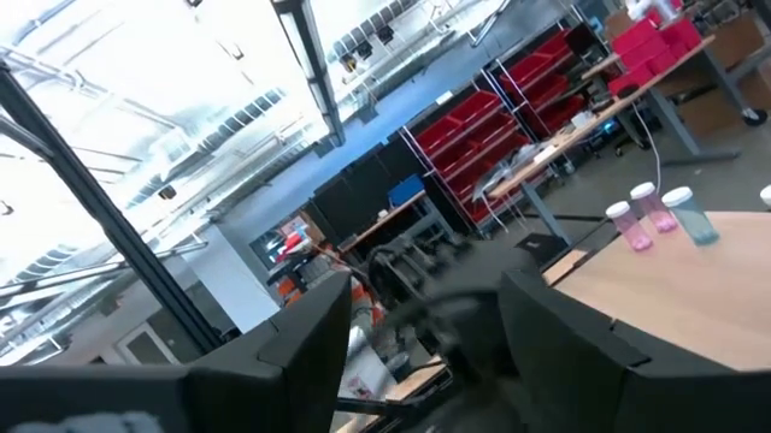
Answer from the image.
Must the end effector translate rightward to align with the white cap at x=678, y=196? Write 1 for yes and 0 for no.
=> 1
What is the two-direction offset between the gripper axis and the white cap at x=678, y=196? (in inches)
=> right 12; down 3
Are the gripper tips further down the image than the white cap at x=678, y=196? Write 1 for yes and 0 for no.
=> 1
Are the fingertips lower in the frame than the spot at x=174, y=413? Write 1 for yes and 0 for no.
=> 0
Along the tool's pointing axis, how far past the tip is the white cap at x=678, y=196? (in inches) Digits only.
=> 12
